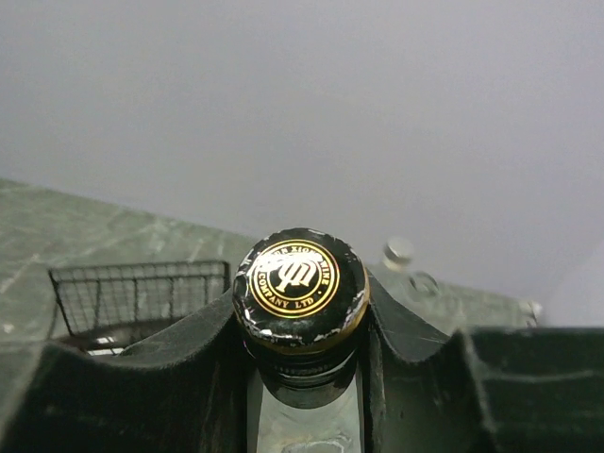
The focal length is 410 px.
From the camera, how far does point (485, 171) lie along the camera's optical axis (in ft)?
1.984

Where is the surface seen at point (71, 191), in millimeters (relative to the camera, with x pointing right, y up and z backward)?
(-420, 65, -773)

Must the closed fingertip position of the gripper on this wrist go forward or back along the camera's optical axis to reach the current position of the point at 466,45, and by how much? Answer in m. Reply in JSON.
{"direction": "forward", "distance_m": 0.351}

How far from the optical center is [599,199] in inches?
23.40

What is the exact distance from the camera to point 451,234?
69.3 centimetres

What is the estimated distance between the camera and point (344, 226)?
72.2cm

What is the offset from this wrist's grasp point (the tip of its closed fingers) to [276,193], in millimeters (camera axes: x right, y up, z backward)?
(-46, 73, -554)

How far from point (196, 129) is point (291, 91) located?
0.555ft

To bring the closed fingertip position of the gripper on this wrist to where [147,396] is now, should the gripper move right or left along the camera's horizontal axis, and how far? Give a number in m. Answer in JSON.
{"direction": "left", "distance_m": 0.023}

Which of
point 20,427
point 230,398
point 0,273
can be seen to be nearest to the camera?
point 20,427

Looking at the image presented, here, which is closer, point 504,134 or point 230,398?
point 230,398

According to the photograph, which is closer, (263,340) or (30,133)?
(263,340)

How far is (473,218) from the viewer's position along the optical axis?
2.177 ft

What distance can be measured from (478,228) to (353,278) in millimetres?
644

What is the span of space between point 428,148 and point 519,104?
0.134 metres

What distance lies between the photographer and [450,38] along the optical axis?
499 mm

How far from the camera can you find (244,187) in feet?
2.314

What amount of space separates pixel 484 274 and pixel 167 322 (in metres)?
0.549

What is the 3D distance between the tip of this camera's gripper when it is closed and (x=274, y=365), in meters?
0.055

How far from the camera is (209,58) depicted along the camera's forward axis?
0.579 meters

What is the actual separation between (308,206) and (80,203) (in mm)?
408

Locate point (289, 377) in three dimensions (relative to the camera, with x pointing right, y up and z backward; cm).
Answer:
(-0.3, -3.7, -10.1)

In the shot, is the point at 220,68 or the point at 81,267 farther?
the point at 81,267

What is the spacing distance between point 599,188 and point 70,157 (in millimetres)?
860

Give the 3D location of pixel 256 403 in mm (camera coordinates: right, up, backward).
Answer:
(-13, -52, -121)

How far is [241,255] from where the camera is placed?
0.728 meters

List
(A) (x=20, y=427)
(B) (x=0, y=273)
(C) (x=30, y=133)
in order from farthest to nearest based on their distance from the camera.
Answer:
(C) (x=30, y=133) > (B) (x=0, y=273) > (A) (x=20, y=427)
